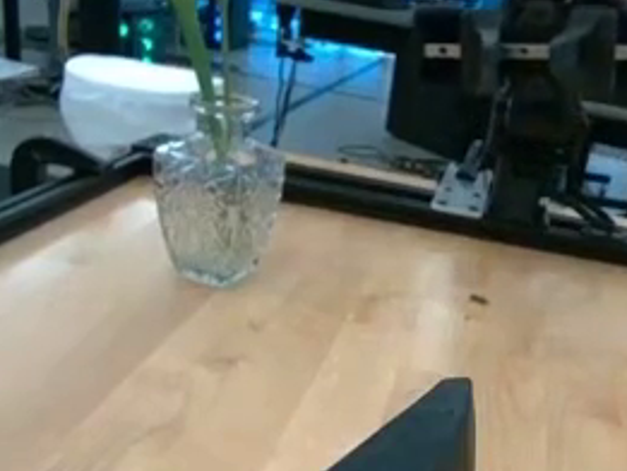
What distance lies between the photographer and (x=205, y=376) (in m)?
0.465

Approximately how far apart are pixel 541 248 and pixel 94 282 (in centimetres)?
39.9

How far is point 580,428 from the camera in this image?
0.434 metres

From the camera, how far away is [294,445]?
15.94 inches

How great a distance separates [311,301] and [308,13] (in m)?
0.954

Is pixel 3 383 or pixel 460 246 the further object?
pixel 460 246

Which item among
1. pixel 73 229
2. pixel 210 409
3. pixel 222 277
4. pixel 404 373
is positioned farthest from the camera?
pixel 73 229

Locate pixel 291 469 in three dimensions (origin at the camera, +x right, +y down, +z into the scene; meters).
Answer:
(-0.010, 0.115, 0.387)

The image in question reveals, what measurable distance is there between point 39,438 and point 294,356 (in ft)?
0.492

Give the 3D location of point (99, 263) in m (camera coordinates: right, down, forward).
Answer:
(-0.147, 0.021, 0.605)

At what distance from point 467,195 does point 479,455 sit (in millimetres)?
429

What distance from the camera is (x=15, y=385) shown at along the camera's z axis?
445 millimetres

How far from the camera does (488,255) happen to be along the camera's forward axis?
2.302 feet

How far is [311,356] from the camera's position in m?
0.496

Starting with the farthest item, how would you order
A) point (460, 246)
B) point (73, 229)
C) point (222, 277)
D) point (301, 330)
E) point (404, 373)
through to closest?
point (460, 246)
point (73, 229)
point (222, 277)
point (301, 330)
point (404, 373)

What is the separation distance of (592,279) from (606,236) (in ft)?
0.244

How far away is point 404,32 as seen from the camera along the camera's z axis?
4.476ft

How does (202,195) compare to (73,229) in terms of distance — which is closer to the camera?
(202,195)

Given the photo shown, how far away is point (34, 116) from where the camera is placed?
15.494 ft

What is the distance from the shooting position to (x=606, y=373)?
19.80 inches

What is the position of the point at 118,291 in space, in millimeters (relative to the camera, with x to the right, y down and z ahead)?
(-125, 39, 560)

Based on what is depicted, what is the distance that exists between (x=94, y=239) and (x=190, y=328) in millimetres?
160

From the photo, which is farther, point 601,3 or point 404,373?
point 601,3
